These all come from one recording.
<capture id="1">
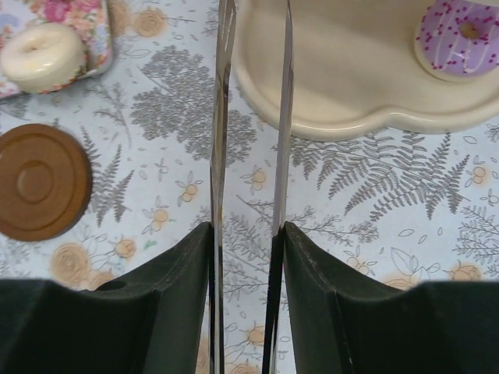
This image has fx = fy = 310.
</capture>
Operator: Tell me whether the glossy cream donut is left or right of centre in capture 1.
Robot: left
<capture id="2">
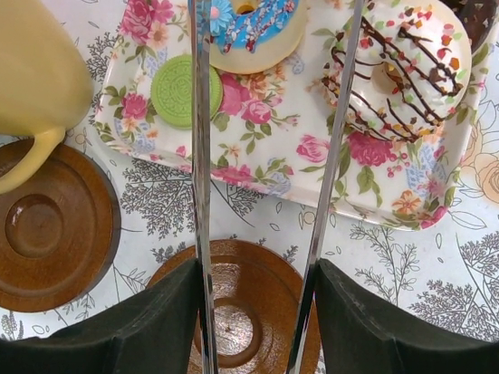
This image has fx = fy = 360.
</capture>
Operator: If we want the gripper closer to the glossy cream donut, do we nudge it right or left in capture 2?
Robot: right
